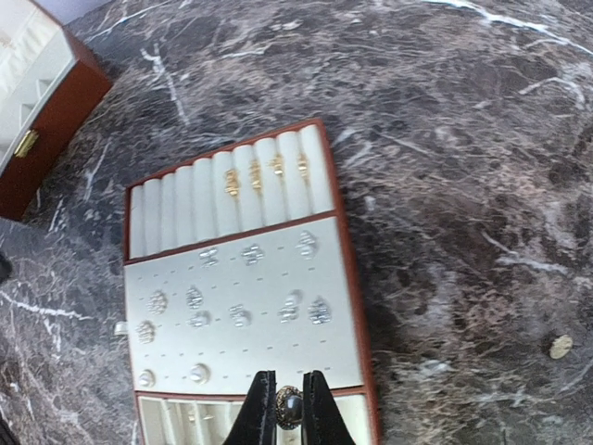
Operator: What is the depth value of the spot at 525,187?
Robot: Its depth is about 0.152 m.
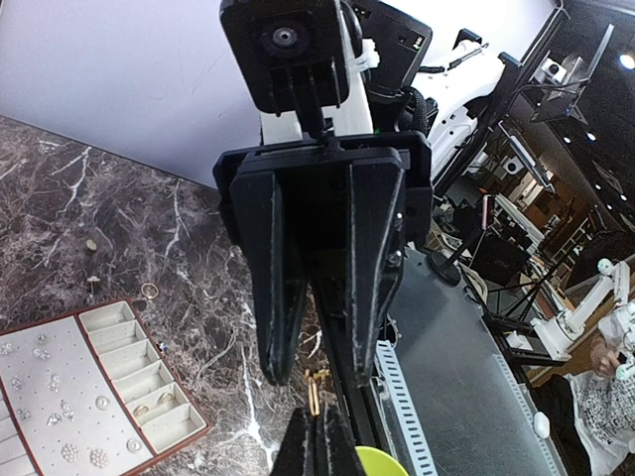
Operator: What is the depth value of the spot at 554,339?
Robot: Its depth is about 0.798 m.
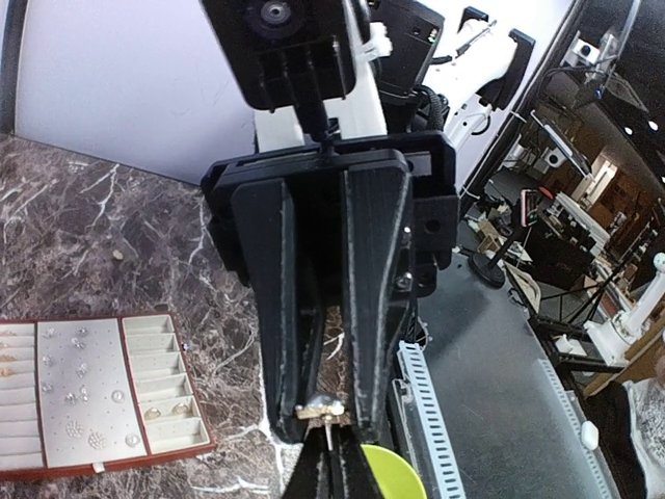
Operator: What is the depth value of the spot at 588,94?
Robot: Its depth is about 0.492 m.
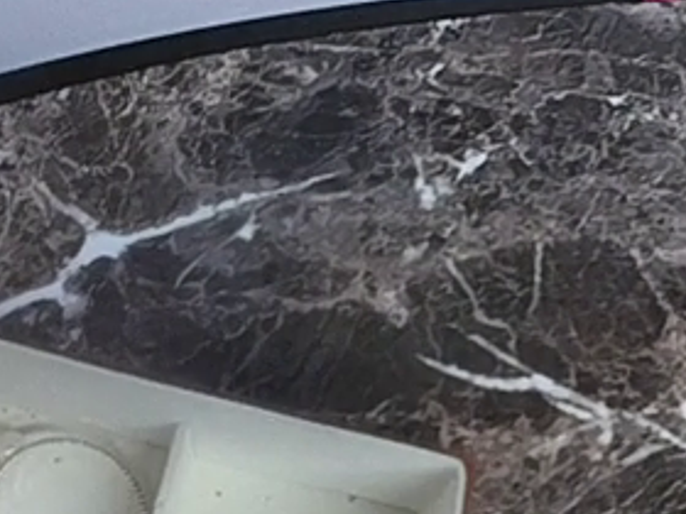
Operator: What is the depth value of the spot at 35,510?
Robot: Its depth is about 0.260 m.
